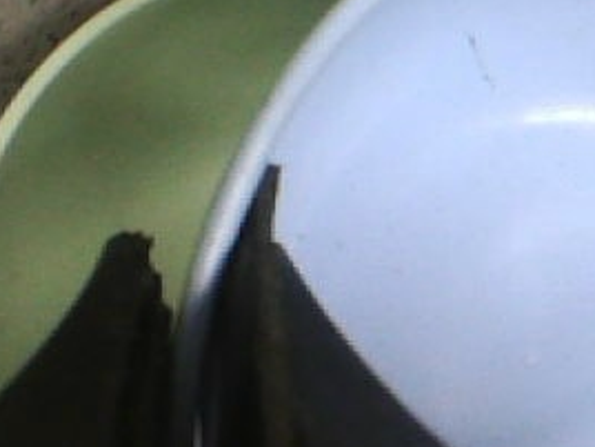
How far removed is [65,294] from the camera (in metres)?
0.212

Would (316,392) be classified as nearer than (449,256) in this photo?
Yes

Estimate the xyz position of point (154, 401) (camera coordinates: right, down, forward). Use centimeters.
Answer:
(-1.0, 1.3, 8.1)

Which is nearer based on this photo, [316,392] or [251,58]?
[316,392]

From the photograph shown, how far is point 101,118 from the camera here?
0.669ft

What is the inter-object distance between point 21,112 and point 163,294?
0.305 feet

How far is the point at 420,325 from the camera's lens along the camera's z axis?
16.3cm

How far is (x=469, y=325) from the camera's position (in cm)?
16.6

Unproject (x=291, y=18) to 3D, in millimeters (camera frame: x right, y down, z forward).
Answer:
(-1, -39, 208)

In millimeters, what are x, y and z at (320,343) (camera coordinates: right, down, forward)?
(2, 10, 93)

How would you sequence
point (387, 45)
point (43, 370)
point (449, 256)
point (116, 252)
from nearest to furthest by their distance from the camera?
point (43, 370) → point (116, 252) → point (387, 45) → point (449, 256)

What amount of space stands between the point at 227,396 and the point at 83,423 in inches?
0.84

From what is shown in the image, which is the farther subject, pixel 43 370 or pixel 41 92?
pixel 41 92

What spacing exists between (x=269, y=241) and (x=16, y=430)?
0.044 m

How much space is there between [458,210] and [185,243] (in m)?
0.086

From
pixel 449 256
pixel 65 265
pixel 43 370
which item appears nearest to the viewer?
pixel 43 370

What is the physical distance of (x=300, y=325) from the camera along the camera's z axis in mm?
95

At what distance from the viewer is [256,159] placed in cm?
11.5

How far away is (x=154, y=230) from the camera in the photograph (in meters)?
0.230

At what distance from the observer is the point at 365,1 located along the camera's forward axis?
119mm

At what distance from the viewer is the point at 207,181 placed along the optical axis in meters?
0.236

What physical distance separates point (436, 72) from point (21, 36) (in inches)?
4.60

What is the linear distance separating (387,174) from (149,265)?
0.189 feet
